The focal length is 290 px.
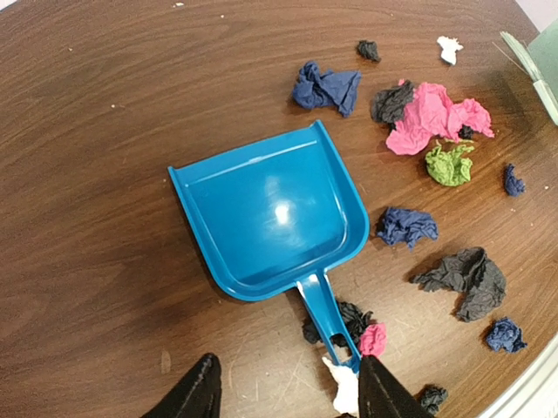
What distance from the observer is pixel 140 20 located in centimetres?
23.6

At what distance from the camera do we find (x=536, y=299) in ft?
0.820

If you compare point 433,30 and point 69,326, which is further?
point 433,30

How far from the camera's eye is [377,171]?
9.47 inches

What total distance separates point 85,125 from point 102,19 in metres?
0.144

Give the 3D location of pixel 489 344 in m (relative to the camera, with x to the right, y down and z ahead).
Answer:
(0.200, 0.125, 0.222)

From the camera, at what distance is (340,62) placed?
260mm

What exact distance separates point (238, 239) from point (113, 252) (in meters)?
0.097

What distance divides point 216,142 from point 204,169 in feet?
0.086

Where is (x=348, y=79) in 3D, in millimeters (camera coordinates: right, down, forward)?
(54, -119, 232)

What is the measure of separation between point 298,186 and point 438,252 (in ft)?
0.452

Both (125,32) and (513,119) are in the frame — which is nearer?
(125,32)

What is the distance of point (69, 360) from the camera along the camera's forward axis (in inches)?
6.63

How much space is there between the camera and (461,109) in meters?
0.230

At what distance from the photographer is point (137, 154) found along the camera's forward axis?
8.27 inches

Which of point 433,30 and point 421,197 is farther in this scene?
point 433,30

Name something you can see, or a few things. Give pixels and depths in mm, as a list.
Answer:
- blue dustpan [270,222]: 214 mm

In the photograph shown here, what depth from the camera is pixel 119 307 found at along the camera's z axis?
18.6 cm
